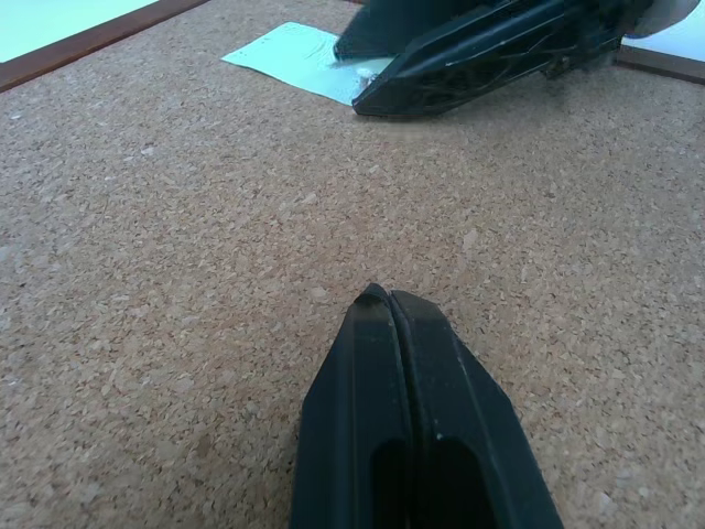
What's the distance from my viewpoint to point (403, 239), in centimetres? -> 12.1 centimetres
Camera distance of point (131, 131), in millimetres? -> 152 millimetres
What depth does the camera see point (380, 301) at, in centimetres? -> 9.3 centimetres
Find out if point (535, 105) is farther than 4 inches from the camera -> yes
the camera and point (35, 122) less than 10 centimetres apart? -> no
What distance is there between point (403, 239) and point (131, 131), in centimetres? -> 10.6 centimetres
